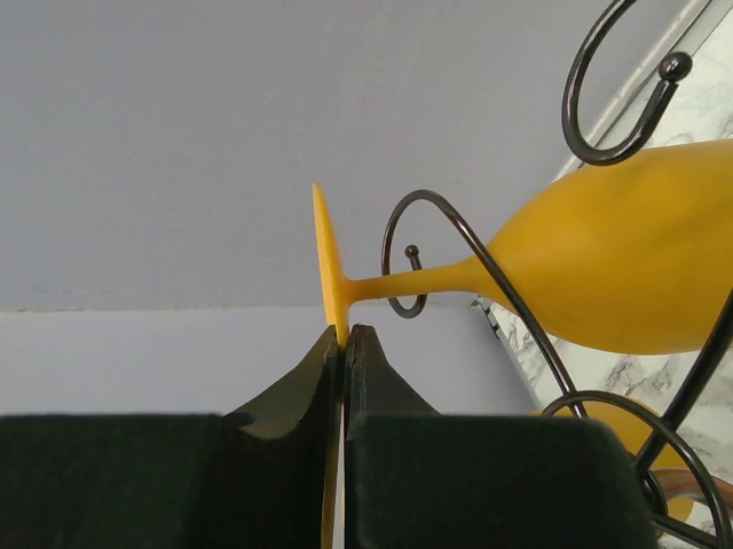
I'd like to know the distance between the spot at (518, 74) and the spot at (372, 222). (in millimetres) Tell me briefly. About 213 mm, straight-line.
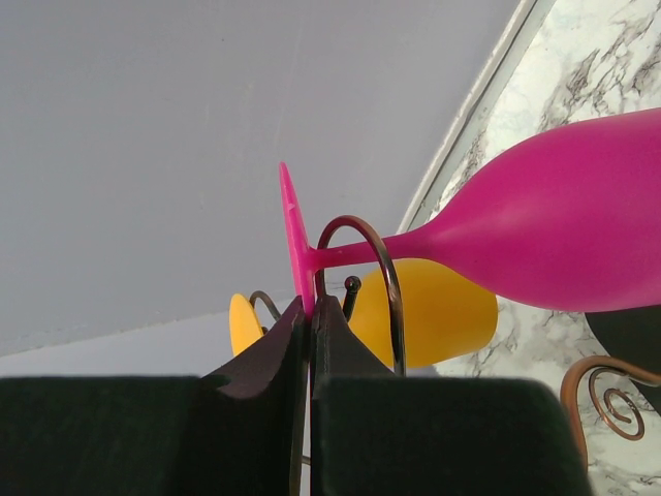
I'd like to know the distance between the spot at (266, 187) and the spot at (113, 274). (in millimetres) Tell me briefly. About 216 mm, straight-line.
